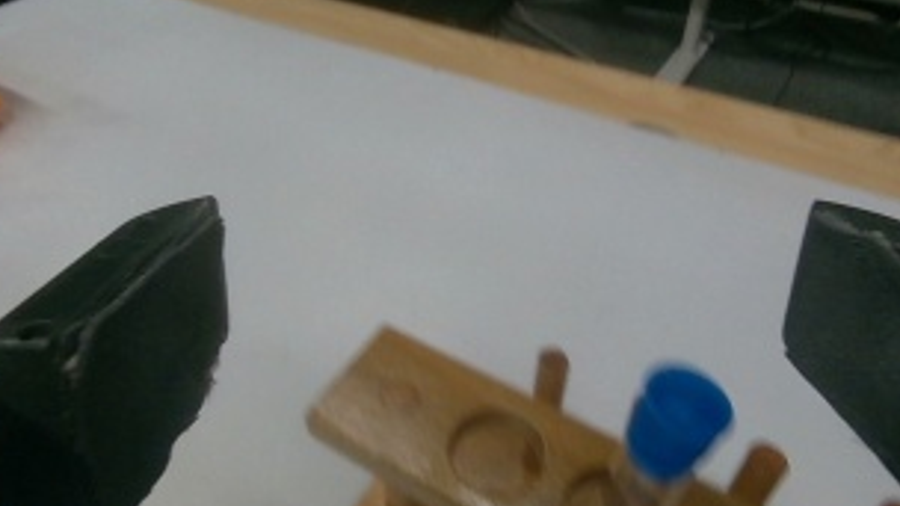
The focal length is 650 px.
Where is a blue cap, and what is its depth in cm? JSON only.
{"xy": [682, 409], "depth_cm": 11.6}
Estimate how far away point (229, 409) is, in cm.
25.8
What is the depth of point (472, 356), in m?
0.275
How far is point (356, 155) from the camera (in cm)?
38.8
